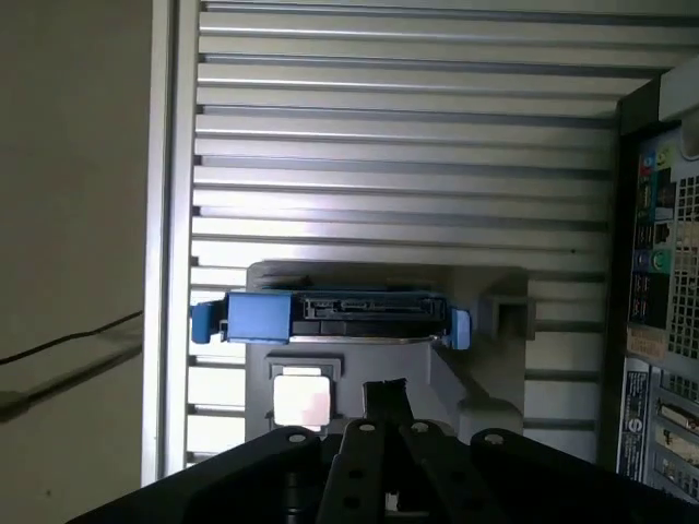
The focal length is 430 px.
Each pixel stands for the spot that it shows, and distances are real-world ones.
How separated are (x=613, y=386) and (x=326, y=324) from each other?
25.8 centimetres

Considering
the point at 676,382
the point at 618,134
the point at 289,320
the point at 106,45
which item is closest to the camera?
the point at 289,320

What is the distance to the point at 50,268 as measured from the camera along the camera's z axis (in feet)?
3.717

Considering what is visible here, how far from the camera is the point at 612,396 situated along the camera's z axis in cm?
32.2

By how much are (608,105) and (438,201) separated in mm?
150

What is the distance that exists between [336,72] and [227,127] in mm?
95

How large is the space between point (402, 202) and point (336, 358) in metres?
0.129

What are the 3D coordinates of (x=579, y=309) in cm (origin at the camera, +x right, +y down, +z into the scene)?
(17.9, 3.2, 33.3)

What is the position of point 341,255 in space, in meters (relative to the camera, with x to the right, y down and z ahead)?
(-0.006, -0.009, 0.336)

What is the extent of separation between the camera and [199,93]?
0.337m

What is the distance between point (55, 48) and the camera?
44.65 inches

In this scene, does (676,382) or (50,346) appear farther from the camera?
(50,346)

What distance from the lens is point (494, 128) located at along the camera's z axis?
1.087ft

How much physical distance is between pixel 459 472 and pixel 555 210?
0.967 feet

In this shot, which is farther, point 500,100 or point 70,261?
point 70,261

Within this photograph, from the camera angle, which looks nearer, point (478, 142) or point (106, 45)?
point (478, 142)

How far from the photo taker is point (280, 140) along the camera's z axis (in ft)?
1.104

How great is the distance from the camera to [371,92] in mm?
333

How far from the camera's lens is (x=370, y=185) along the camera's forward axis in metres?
0.335

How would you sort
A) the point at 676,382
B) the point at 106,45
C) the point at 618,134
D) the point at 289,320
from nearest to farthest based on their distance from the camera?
the point at 289,320
the point at 676,382
the point at 618,134
the point at 106,45

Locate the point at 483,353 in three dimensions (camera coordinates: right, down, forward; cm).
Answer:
(10.3, 6.6, 33.2)

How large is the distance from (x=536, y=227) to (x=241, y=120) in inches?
9.59

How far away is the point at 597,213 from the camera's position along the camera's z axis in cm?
33.1
